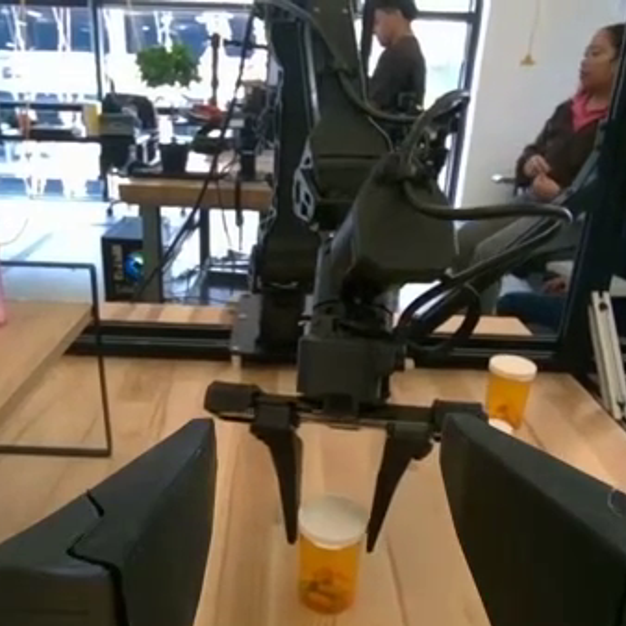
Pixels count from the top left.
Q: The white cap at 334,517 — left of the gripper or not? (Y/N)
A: N
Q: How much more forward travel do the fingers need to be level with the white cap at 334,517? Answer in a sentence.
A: The forward offset of the white cap at 334,517 from the gripper's fingertips along the tool axis is 22.7 cm.
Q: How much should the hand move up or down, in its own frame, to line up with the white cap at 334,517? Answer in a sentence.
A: According to the wrist camera, the white cap at 334,517 sits relative to the claw's center line at 18.4 cm down.
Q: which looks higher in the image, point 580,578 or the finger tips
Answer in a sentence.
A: The finger tips are higher in the image.
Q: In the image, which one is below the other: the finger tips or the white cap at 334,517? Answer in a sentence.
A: The white cap at 334,517 appears below the finger tips in the image.
